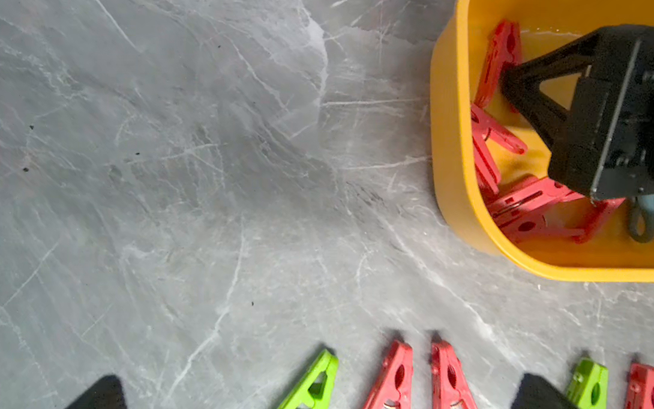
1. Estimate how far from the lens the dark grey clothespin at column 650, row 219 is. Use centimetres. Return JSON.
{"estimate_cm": 24.7}
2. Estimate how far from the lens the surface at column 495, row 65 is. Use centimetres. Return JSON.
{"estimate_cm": 24.3}
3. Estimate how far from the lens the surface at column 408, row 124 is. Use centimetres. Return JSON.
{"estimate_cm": 25.0}
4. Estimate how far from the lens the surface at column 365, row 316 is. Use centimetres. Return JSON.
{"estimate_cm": 23.8}
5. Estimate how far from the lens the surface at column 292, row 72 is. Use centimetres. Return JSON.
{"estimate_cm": 24.3}
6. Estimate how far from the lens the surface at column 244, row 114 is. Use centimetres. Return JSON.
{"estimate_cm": 23.7}
